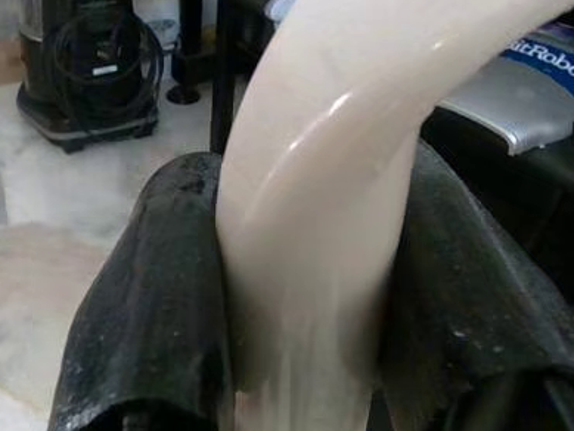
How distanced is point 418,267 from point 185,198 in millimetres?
28

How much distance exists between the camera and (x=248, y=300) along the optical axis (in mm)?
68

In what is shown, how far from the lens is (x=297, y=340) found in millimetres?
70

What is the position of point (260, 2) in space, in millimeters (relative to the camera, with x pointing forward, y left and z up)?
(931, 43, 339)

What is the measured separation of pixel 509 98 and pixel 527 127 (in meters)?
0.043

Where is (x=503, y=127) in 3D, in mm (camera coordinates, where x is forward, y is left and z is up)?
(652, -226, 94)

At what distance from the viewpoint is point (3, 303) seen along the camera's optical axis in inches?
37.63

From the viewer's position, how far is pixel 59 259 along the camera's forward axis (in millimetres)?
1047

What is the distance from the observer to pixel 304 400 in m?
0.079

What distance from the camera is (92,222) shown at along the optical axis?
1.130 m

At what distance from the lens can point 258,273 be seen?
0.065m

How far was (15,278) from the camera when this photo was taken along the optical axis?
99.8cm

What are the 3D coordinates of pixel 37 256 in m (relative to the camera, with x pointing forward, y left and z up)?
(1.042, 0.450, -0.073)

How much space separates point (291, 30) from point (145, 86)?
4.220ft

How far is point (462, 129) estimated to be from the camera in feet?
2.291
